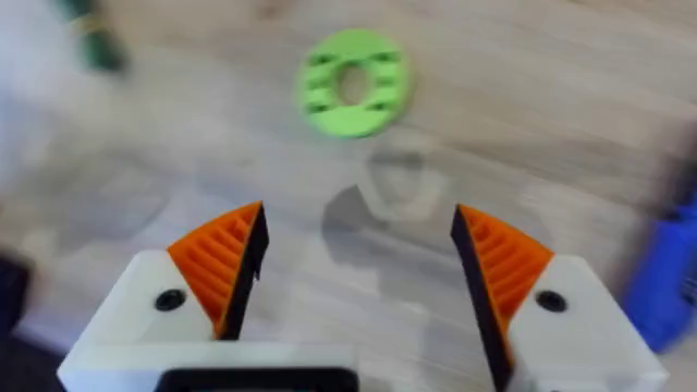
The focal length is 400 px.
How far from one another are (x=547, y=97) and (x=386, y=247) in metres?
0.185

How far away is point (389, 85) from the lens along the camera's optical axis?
32.7cm

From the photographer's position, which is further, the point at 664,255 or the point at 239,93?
the point at 239,93

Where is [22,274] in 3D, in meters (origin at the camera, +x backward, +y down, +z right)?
(-0.405, 0.086, -0.337)

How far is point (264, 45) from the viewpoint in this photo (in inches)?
14.13

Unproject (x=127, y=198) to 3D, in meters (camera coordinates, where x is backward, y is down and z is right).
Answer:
(-0.388, 0.008, -0.220)

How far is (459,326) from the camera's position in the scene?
354 millimetres

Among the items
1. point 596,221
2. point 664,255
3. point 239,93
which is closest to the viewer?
point 664,255

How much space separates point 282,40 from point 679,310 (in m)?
0.378

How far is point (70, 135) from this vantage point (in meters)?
0.392

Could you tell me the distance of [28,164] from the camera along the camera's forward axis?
40.1cm

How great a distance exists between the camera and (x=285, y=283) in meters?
0.372

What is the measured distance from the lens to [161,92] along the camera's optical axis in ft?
1.234

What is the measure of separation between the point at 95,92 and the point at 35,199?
0.423ft

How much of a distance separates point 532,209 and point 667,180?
0.106 metres

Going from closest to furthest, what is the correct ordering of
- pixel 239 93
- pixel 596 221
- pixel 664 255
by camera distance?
pixel 664 255
pixel 596 221
pixel 239 93

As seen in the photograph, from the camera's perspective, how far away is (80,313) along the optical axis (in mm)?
406

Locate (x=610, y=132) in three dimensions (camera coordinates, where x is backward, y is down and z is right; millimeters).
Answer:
(-323, -47, 209)

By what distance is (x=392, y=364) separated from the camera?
1.198ft

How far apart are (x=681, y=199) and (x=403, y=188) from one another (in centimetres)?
21.5

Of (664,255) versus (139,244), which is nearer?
(664,255)

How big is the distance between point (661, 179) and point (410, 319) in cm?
23.8

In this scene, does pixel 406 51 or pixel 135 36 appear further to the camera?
pixel 135 36
